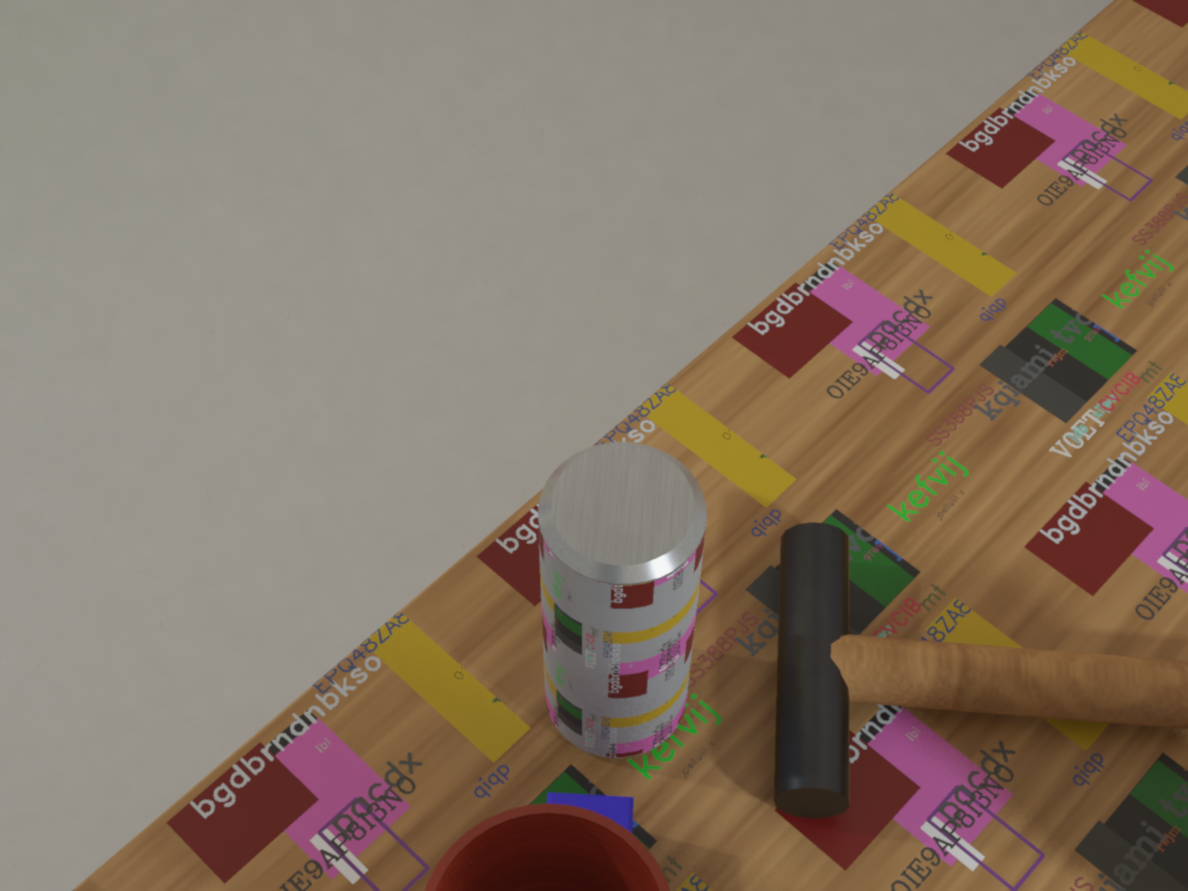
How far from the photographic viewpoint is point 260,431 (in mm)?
1762

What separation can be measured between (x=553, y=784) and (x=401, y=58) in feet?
5.274

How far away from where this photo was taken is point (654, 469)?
53.4 centimetres

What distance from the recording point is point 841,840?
60.4cm

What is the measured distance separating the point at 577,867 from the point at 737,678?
141mm

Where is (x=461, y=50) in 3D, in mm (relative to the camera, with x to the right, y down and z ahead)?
(-164, -491, 2098)

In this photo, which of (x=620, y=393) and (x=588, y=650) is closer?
(x=588, y=650)

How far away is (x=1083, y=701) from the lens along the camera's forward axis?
61.4cm

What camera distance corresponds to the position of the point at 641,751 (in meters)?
0.617

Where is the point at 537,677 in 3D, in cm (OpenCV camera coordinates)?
(-2.2, 8.8, 64.1)

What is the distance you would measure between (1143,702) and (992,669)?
0.056m

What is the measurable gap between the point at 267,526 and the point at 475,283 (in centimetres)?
37.6

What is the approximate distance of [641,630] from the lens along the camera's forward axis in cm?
54.0

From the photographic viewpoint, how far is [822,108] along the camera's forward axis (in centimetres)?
204.3

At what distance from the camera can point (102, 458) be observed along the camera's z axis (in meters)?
1.741

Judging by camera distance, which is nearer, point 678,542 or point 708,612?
point 678,542

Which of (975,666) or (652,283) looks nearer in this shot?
(975,666)
